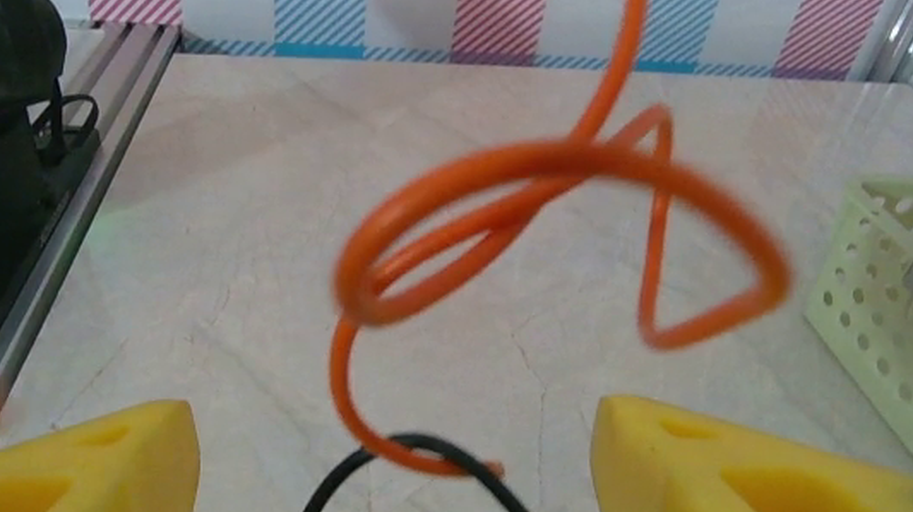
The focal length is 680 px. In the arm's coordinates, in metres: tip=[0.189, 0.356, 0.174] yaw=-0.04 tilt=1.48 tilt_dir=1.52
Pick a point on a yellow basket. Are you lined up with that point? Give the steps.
Yellow basket: pixel (874, 324)
Where the gripper would land if it went straight down: below the image
Gap right in the image ~ 0.235 m
Gap up in the image ~ 0.167 m
Image right, in the arm's axes = (cos(yaw), sin(yaw)) = (cos(-0.04), sin(-0.04)) = (0.999, -0.040)
Image up, in the arm's axes = (-sin(yaw), cos(yaw)) = (0.040, 0.999)
Move = gap right * image right + gap up * image up = 0.235 * (0.999, -0.040) + 0.167 * (0.040, 0.999) = (0.241, 0.157) m
Goal = tip + move = (0.189, 0.356) + (0.241, 0.157) = (0.430, 0.513) m
Length of the move = sqrt(0.241**2 + 0.157**2) = 0.288 m
Lined up (within 0.02 m)? 0.288 >= 0.02, so no
